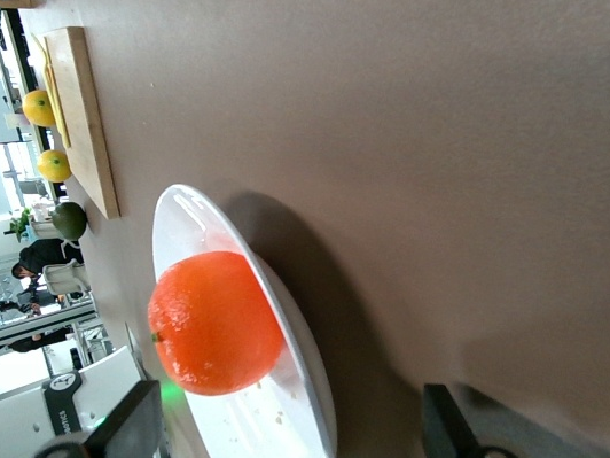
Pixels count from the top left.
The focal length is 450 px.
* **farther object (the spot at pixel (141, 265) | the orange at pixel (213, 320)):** The spot at pixel (141, 265).
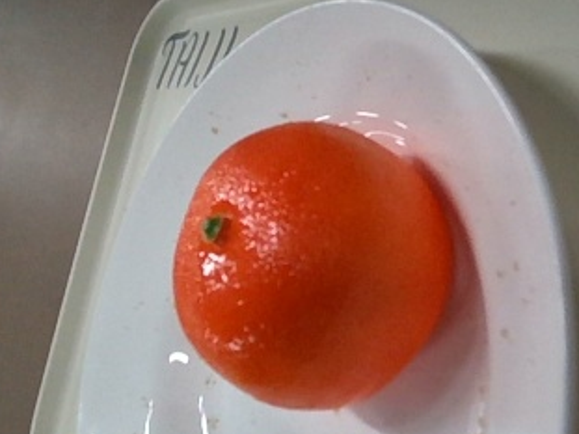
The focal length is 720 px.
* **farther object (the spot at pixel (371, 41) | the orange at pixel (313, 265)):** The spot at pixel (371, 41).
